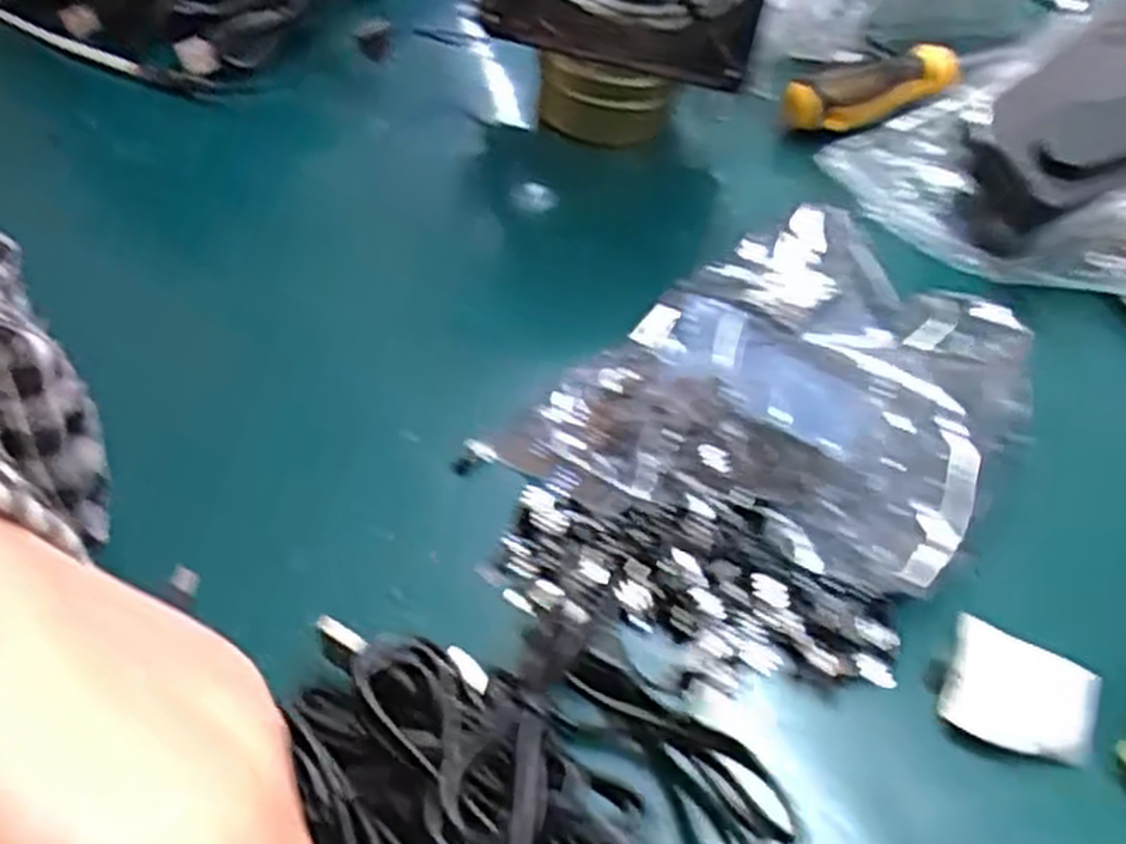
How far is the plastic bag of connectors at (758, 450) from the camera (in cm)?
32.7
